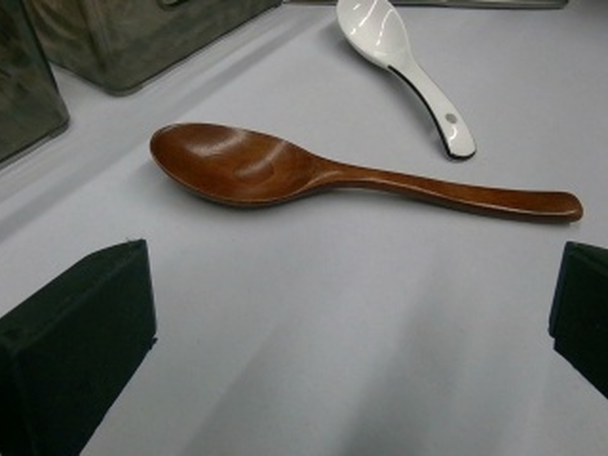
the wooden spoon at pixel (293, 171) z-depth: 0.170 m
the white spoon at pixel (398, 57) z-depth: 0.231 m
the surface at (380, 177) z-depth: 0.170 m
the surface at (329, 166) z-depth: 0.171 m
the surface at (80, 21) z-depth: 0.181 m
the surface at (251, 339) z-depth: 0.135 m
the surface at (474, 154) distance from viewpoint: 0.201 m
